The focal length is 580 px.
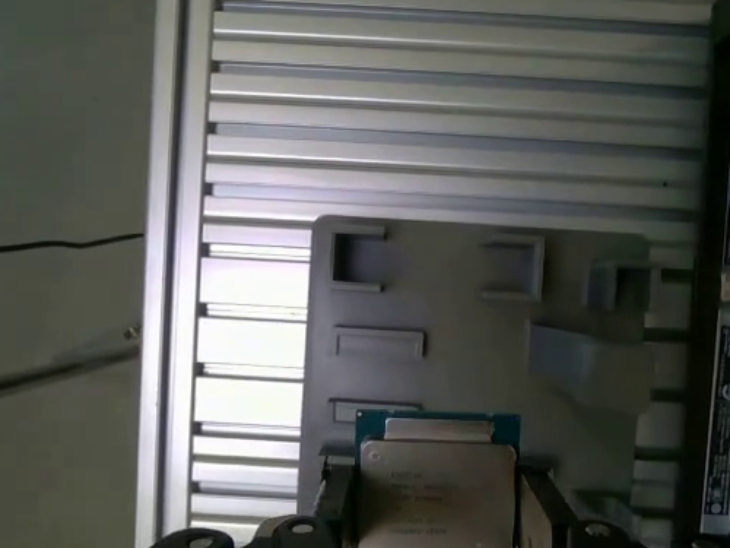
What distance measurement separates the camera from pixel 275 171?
15.11 inches

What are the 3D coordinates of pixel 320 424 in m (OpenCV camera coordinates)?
(-0.029, 0.097, 0.369)

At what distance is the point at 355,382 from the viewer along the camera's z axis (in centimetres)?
36.9

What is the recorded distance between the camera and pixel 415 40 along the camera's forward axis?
1.249ft

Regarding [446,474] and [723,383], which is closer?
[446,474]

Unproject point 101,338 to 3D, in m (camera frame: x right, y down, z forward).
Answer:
(-0.566, 0.139, 1.255)

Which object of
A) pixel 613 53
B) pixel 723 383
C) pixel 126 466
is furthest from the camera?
pixel 126 466

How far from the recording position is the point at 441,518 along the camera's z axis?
153mm

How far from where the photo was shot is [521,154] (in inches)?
14.76

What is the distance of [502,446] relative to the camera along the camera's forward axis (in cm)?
15.2

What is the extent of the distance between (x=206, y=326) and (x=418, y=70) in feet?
0.710

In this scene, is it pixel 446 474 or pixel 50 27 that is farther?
pixel 50 27

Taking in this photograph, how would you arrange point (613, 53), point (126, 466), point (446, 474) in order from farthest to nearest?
1. point (126, 466)
2. point (613, 53)
3. point (446, 474)

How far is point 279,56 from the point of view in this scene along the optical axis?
0.386 meters

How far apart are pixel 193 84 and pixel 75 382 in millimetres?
1070

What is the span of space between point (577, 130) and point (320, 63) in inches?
6.77

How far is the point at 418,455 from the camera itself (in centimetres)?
15.3

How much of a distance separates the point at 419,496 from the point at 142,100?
1293mm

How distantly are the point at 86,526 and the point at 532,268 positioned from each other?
4.198 feet

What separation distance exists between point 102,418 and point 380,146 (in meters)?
1.113

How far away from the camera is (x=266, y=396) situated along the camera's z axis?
14.99 inches

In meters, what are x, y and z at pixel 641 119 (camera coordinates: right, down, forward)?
(0.179, -0.100, 0.371)

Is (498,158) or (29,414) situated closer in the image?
(498,158)
